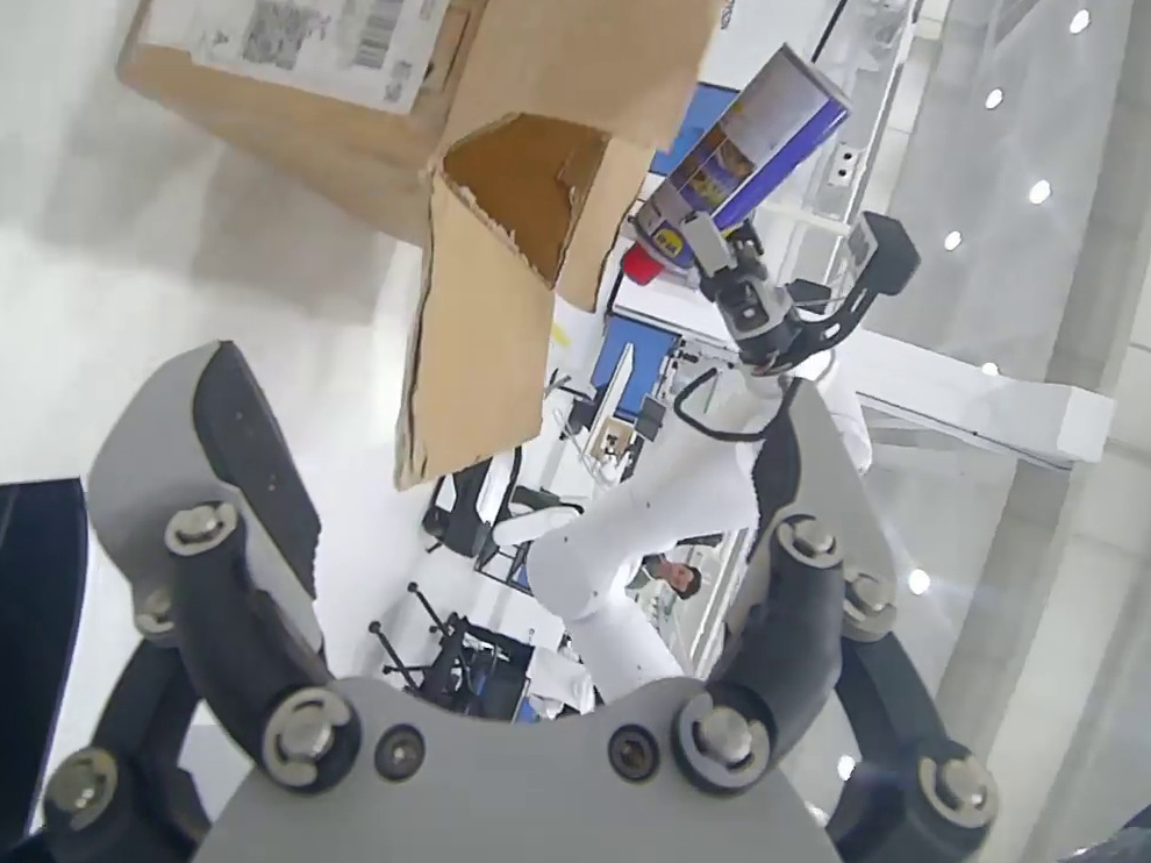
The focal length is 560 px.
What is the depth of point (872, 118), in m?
5.65
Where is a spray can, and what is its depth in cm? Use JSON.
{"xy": [788, 107], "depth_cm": 34.9}
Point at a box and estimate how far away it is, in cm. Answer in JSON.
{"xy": [463, 22], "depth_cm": 20.7}
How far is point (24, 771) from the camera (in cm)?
57.3
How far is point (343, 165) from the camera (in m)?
0.24
